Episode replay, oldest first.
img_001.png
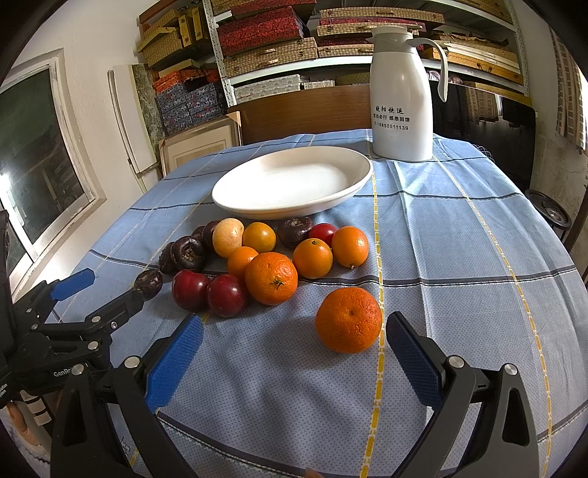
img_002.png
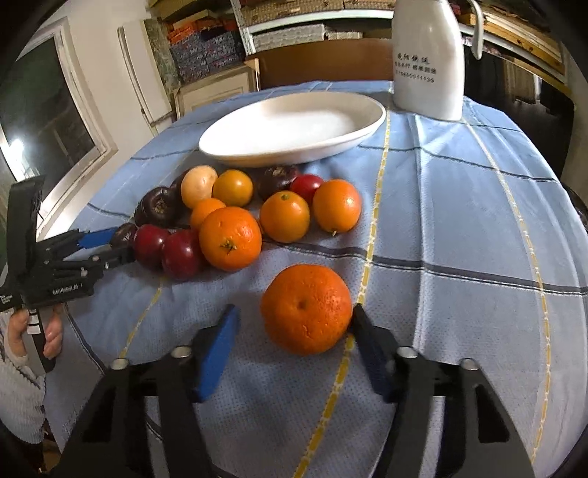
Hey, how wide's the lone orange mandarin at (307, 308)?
4.3 centimeters
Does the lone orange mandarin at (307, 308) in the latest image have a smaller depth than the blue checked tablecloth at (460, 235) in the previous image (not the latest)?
yep
